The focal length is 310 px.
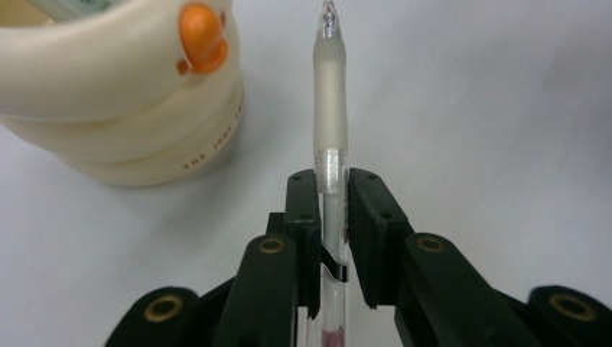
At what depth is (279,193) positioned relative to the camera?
17.2cm

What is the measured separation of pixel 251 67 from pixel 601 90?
24.8 cm

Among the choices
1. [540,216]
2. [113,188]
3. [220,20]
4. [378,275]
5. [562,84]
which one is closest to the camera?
[378,275]

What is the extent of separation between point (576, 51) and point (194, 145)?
0.926ft

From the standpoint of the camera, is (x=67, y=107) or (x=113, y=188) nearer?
(x=67, y=107)

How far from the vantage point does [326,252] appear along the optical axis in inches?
3.30

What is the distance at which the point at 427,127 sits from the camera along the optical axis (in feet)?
0.644

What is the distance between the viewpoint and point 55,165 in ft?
0.539

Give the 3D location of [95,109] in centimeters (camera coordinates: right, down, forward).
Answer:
(-6.2, -1.9, 9.2)

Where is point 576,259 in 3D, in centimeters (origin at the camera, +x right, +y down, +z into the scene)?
(15.5, 4.9, 17.7)

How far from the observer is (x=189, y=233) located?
16.0 centimetres

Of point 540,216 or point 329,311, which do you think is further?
point 540,216

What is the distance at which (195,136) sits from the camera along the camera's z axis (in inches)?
5.47

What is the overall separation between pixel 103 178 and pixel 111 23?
9.1 cm

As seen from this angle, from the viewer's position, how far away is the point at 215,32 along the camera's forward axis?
97 millimetres

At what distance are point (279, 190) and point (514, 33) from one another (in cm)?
21.5

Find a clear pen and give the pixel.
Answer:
(329, 145)

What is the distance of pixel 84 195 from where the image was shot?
0.527 feet
